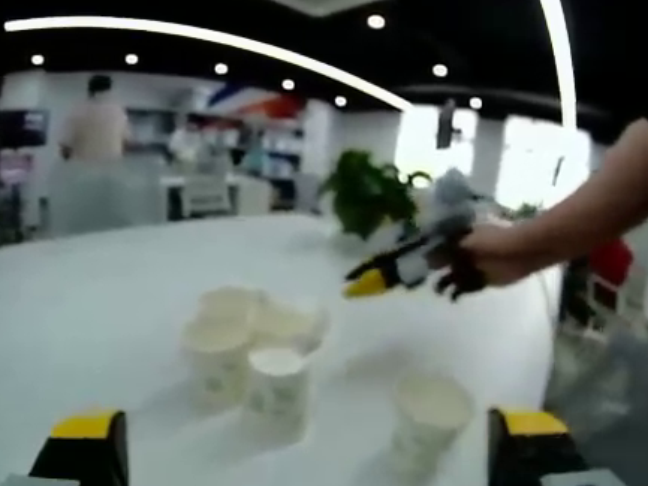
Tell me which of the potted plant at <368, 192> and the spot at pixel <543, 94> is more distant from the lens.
The spot at pixel <543, 94>
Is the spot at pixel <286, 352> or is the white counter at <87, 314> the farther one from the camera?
The white counter at <87, 314>
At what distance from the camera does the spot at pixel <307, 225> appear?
Approx. 1.28 m
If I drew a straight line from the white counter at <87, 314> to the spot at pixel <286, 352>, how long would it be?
Approx. 0.37 m
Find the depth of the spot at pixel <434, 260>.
Approx. 0.35 m
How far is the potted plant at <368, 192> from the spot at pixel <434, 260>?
Approx. 0.51 m
